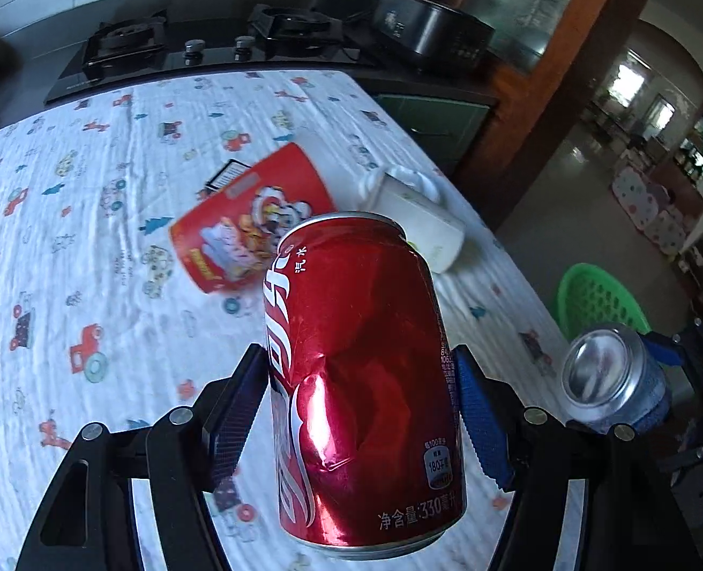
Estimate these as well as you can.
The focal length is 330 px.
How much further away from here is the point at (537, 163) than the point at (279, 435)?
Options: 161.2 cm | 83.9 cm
83.9 cm
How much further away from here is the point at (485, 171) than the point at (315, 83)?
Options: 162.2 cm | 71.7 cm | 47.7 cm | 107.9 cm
47.7 cm
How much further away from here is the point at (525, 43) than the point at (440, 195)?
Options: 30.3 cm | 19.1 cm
30.3 cm
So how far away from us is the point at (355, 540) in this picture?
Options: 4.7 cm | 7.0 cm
7.0 cm
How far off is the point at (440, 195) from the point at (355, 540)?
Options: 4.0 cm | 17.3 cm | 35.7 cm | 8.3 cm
35.7 cm
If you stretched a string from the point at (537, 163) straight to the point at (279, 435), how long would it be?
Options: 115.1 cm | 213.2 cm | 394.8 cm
115.1 cm
